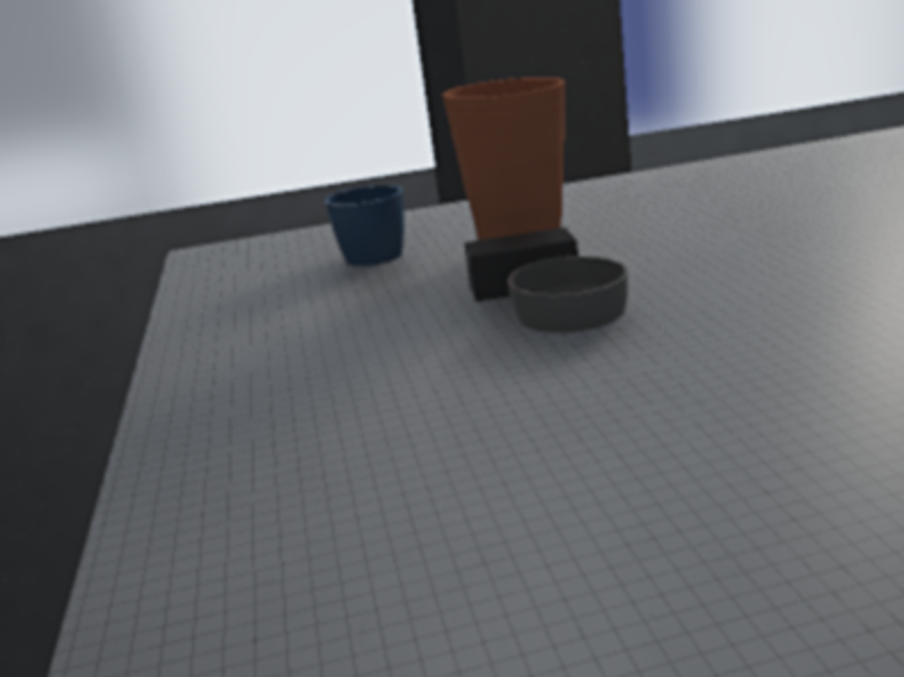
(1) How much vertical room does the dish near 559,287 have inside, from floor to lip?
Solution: 1.5 centimeters
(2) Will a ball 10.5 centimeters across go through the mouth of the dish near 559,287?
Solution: nope
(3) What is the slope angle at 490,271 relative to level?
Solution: 90 deg
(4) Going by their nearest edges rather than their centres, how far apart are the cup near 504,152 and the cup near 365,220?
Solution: 4.3 centimeters
